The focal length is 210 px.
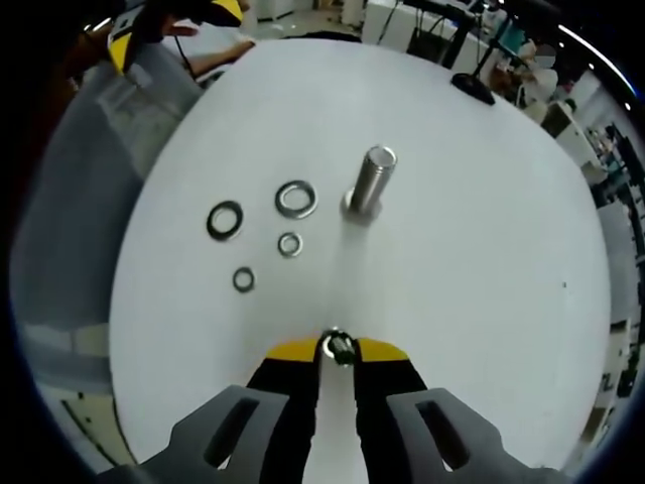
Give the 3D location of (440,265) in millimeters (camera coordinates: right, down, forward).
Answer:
(91, 17, 160)

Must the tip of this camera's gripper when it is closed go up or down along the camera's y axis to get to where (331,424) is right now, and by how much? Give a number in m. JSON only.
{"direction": "down", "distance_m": 0.070}

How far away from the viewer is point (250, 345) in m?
0.13

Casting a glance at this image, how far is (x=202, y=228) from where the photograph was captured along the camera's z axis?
0.16m

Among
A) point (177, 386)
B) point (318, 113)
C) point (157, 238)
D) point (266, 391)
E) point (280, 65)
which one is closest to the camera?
point (266, 391)

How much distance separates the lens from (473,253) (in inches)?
6.52

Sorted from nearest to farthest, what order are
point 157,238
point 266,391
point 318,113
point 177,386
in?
1. point 266,391
2. point 177,386
3. point 157,238
4. point 318,113

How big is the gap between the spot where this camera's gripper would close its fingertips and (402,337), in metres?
0.05

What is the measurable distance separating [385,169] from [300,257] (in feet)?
0.28

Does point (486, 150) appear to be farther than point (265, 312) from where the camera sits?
Yes

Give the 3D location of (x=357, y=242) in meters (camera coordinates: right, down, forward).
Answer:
(0.020, -0.002, 0.161)

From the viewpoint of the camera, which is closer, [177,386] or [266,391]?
[266,391]

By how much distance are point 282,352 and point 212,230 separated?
0.12m

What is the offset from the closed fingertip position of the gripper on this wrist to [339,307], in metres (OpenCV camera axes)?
(0.002, -0.019, 0.020)

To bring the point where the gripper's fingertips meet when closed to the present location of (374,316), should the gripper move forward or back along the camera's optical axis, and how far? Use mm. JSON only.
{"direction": "forward", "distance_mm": 20}

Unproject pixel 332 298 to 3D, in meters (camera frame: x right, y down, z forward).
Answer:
(0.001, 0.038, 0.147)

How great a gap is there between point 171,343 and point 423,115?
1.198 feet

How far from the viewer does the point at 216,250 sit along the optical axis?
5.99 inches

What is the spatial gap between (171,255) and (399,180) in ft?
0.70

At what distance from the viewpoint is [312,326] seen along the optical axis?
0.461ft

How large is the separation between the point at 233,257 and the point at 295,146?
0.383 ft

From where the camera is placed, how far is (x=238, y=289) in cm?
14.5

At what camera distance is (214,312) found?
0.14m

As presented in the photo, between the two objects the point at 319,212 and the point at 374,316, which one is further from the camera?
the point at 319,212

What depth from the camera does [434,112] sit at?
0.23 metres

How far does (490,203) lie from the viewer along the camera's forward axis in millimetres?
186

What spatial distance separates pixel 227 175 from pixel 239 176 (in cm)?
1.3
